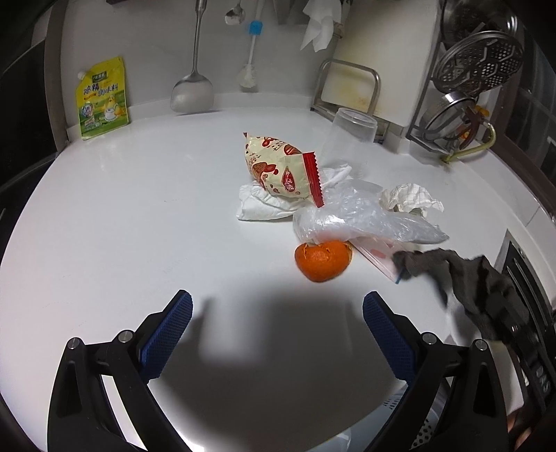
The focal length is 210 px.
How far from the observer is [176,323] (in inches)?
3.45

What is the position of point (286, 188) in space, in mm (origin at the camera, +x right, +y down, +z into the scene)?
(7, -34, 164)

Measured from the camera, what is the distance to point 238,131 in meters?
0.342

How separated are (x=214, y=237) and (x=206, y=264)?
27 mm

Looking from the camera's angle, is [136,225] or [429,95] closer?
[136,225]

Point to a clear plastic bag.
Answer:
(361, 218)

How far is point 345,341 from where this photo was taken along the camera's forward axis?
0.129m

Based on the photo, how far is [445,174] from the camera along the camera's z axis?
1.406 feet

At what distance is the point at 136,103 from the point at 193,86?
15.6 centimetres

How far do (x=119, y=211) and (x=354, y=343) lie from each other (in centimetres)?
24.5

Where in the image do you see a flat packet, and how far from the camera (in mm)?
[376,259], 182 mm

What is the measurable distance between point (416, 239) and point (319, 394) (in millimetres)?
135

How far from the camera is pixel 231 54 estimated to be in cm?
35.4

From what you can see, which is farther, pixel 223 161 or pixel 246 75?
pixel 246 75

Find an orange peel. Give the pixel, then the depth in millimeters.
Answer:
(323,259), 146 millimeters

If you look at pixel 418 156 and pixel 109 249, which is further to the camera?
pixel 418 156

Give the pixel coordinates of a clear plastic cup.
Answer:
(351, 138)

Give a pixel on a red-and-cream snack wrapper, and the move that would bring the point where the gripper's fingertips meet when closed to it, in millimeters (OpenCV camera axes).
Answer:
(281, 170), offset (3, -83, 32)

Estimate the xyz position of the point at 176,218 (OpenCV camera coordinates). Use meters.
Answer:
(-0.095, -0.013, 0.183)

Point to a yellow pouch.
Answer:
(101, 101)

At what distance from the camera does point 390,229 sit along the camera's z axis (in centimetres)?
14.8

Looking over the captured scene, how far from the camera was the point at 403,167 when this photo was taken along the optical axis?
0.368 m

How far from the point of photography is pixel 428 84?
0.296 m
